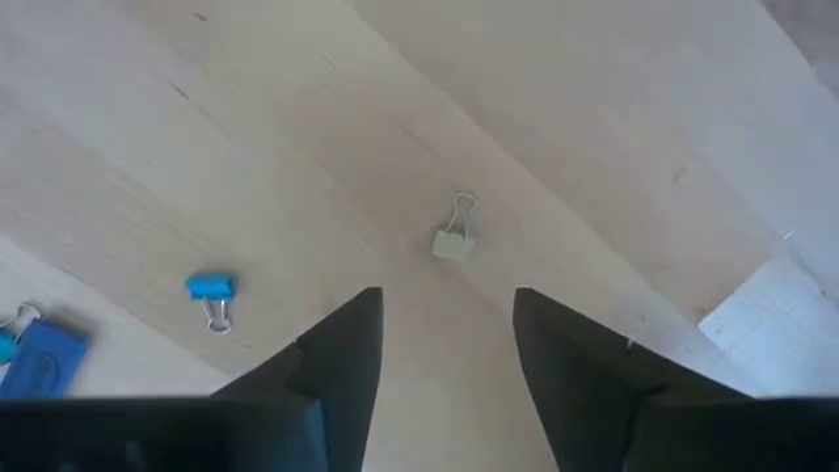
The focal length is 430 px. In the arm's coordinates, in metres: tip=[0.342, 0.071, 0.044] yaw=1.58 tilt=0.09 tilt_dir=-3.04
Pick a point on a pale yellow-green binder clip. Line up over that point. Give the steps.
Pale yellow-green binder clip: at (452, 240)
Going straight down, the gripper lands at: (450, 249)
Offset right in the picture ≈ 0.001 m
Offset up in the picture ≈ 0.003 m
Picture right, in the arm's axes = (cos(yaw), sin(yaw)) = (cos(1.58), sin(1.58)) = (-0.009, 1.000)
Picture up, in the arm's axes = (-sin(yaw), cos(yaw)) = (-1.000, -0.009)
Move = offset right * picture right + offset up * picture up = 0.001 * (-0.009, 1.000) + 0.003 * (-1.000, -0.009) = (-0.003, 0.001) m
Target = tip + move = (0.342, 0.071) + (-0.003, 0.001) = (0.339, 0.072) m
Distance to move = sqrt((-0.003)^2 + 0.001^2) = 0.003 m
Lined up already (within 0.02 m)? 0.003 < 0.02, so yes
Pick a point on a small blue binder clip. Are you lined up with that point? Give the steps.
Small blue binder clip: at (211, 287)
Going straight down, the gripper lands at: (450, 249)
Offset right in the picture ≈ -0.088 m
Offset up in the picture ≈ -0.014 m
Picture right, in the arm's axes = (cos(yaw), sin(yaw)) = (cos(1.58), sin(1.58)) = (-0.009, 1.000)
Picture up, in the arm's axes = (-sin(yaw), cos(yaw)) = (-1.000, -0.009)
Move = offset right * picture right + offset up * picture up = -0.088 * (-0.009, 1.000) + (-0.014) * (-1.000, -0.009) = (0.015, -0.088) m
Target = tip + move = (0.342, 0.071) + (0.015, -0.088) = (0.357, -0.017) m
Distance to move = sqrt(0.015^2 + (-0.088)^2) = 0.089 m
Lined up (within 0.02 m)? 0.089 >= 0.02, so no
